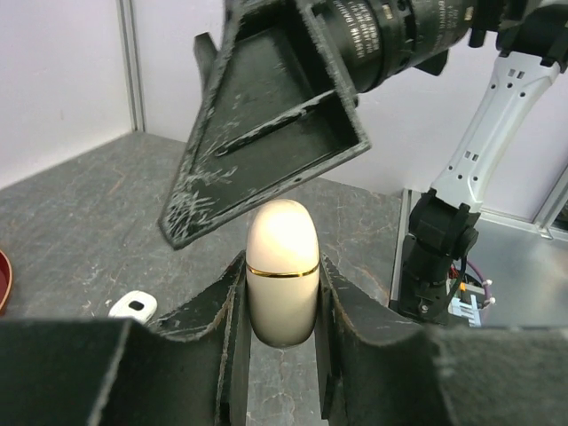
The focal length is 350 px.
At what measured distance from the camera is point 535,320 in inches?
20.23

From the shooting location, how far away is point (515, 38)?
39.6 centimetres

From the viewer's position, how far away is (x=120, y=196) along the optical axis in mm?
652

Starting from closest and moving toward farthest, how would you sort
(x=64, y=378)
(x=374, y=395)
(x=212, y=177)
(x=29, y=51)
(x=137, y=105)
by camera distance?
(x=64, y=378) → (x=374, y=395) → (x=212, y=177) → (x=29, y=51) → (x=137, y=105)

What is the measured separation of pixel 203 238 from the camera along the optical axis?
0.580 meters

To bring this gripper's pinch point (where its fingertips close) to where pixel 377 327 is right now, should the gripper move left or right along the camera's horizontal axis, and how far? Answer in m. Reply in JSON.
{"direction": "right", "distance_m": 0.021}

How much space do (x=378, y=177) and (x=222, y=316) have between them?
0.779 m

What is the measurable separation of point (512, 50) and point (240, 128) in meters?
0.424

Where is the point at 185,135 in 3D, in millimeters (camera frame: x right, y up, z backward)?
(-277, 213, -931)

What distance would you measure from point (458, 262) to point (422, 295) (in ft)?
0.422

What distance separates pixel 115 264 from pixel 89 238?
81 millimetres

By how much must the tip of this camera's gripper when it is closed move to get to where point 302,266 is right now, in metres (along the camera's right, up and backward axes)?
(0.006, 0.003, 0.045)

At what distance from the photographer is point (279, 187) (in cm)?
12.6

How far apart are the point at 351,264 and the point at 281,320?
1.572 ft

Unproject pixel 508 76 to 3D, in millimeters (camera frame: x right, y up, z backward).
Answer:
(258, 162, -404)

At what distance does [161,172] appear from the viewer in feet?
2.452

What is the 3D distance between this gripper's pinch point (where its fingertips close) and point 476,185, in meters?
0.384

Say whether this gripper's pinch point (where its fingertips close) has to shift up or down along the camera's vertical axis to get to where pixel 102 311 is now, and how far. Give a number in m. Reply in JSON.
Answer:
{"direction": "down", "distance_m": 0.104}

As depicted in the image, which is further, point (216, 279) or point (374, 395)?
point (216, 279)

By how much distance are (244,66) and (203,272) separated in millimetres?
428

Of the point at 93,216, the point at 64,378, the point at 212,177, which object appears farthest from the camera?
the point at 93,216

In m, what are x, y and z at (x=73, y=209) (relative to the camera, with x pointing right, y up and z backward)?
(-0.376, 0.009, -0.600)

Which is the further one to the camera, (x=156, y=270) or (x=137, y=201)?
(x=137, y=201)

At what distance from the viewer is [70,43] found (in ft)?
2.331

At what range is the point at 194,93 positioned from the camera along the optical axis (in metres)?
0.864

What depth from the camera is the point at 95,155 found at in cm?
77.7

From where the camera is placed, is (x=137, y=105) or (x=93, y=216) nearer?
(x=93, y=216)
